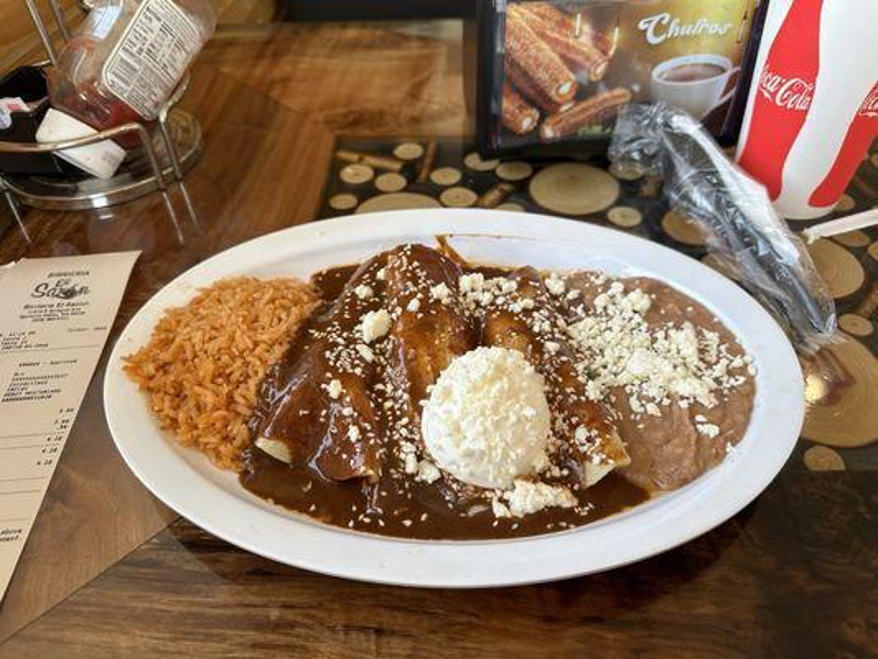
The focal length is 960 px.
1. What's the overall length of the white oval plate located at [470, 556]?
0.31 meters
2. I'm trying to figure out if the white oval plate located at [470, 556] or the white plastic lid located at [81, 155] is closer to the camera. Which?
the white oval plate
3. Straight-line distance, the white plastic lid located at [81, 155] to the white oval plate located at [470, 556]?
0.36 meters
